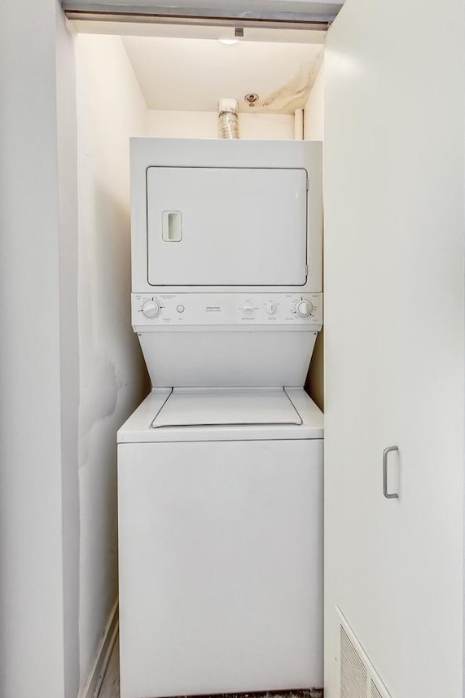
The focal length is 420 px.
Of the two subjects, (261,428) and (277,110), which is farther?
(277,110)

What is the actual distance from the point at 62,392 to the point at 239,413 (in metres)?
0.70

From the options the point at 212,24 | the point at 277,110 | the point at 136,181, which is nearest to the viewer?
the point at 212,24

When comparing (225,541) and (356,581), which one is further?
(225,541)

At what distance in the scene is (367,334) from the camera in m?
1.20

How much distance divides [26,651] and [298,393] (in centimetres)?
149

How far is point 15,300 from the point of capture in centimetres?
143

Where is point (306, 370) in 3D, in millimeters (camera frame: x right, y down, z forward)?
(378, 114, 2137)

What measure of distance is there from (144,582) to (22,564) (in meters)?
0.44

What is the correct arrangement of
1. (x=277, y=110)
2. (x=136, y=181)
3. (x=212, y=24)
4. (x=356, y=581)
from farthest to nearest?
(x=277, y=110) → (x=136, y=181) → (x=212, y=24) → (x=356, y=581)

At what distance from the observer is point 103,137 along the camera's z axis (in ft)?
6.43

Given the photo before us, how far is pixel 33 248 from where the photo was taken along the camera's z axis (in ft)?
4.70

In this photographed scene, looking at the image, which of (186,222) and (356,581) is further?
(186,222)

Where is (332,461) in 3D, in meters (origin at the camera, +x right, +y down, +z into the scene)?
(0.36, 0.41, 1.50)

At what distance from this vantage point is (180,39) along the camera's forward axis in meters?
2.15

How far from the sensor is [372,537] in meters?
1.15

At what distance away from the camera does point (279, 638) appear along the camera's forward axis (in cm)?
160

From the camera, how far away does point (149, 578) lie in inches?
62.4

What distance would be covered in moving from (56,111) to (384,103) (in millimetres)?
1032

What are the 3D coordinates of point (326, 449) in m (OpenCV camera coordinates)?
(0.36, 0.38, 1.57)

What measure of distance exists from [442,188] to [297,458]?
1.09 m

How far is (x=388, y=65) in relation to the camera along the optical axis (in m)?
1.05

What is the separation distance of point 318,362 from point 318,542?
0.89 metres
